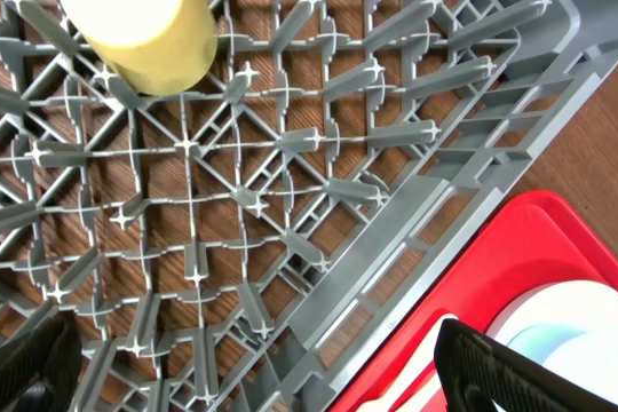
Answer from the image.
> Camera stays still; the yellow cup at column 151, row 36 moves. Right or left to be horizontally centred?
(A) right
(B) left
A
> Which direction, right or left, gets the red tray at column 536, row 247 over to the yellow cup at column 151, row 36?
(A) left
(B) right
A
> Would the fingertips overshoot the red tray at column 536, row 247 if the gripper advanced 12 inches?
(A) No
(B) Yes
B
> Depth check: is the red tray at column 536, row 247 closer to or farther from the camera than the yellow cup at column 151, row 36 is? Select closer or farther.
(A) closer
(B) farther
B
